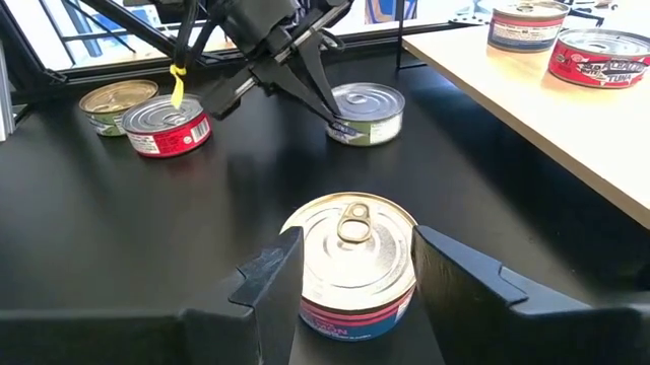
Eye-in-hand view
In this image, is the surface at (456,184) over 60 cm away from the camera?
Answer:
no
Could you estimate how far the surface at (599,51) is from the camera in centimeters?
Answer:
around 30.4 cm
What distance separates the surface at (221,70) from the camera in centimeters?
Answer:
around 49.6 cm
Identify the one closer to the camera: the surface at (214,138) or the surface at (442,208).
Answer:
the surface at (442,208)
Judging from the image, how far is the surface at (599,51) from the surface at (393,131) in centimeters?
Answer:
around 20.1 cm
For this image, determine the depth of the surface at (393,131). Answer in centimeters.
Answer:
around 34.4 cm
